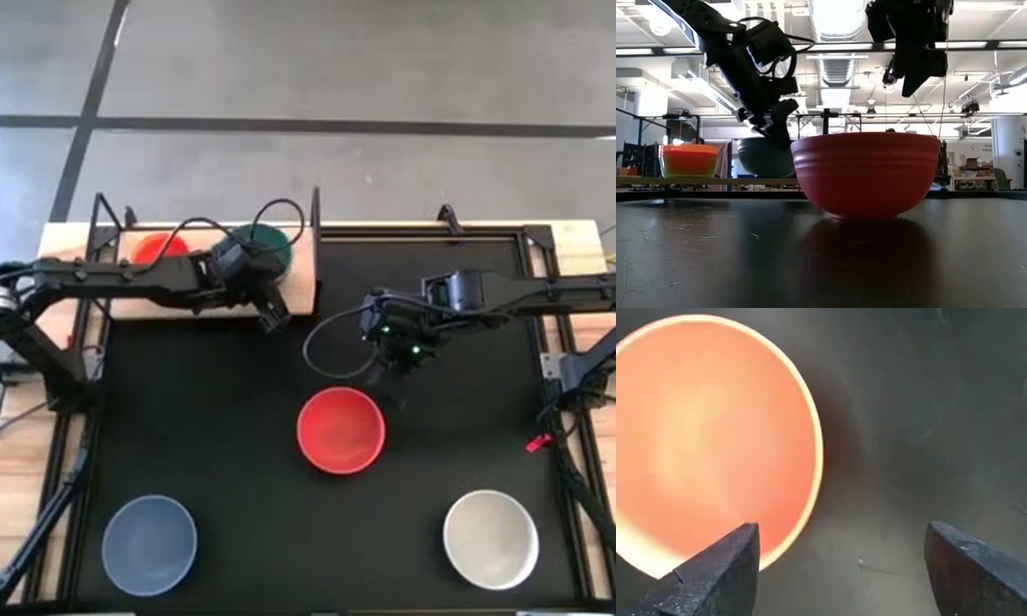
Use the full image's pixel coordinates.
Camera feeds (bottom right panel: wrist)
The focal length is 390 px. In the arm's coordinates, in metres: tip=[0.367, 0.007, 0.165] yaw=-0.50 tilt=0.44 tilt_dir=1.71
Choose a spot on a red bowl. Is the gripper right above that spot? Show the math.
Red bowl: pixel (698, 443)
Where the gripper would land: (897, 502)
Error right in the image: about -0.140 m
Error up in the image: about 0.041 m
Image right, in the arm's axes = (cos(yaw), sin(yaw)) = (cos(-0.50), sin(-0.50)) = (0.878, -0.479)
Image up, in the arm's axes = (-sin(yaw), cos(yaw)) = (0.479, 0.878)
Move = error right * image right + error up * image up = -0.140 * (0.878, -0.479) + 0.041 * (0.479, 0.878) = (-0.103, 0.103) m
Target = tip + move = (0.367, 0.007) + (-0.103, 0.103) = (0.264, 0.110) m
Distance to move = sqrt((-0.103)^2 + 0.103^2) = 0.146 m
Lined up (within 0.02 m)? 0.146 >= 0.02, so no
